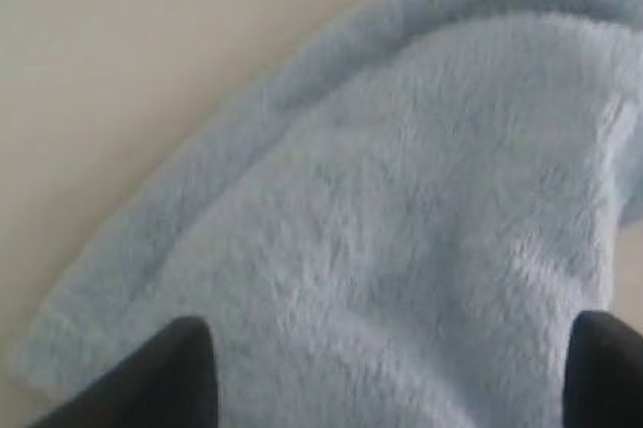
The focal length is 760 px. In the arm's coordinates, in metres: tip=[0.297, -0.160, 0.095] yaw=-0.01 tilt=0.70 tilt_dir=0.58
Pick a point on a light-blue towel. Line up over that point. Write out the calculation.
Light-blue towel: at (385, 227)
Going straight down, the gripper lands at: (171, 322)
Error right in the picture ≈ 0.046 m
Error up in the picture ≈ 0.025 m
Picture right, in the arm's axes = (cos(yaw), sin(yaw)) = (cos(-0.01), sin(-0.01)) = (1.000, -0.010)
Picture up, in the arm's axes = (-sin(yaw), cos(yaw)) = (0.010, 1.000)
Move = error right * picture right + error up * picture up = 0.046 * (1.000, -0.010) + 0.025 * (0.010, 1.000) = (0.046, 0.025) m
Goal = tip + move = (0.297, -0.160) + (0.046, 0.025) = (0.343, -0.135) m
Length of the move = sqrt(0.046^2 + 0.025^2) = 0.052 m
Lined up to begin with (within 0.02 m)? 0.052 >= 0.02, so no
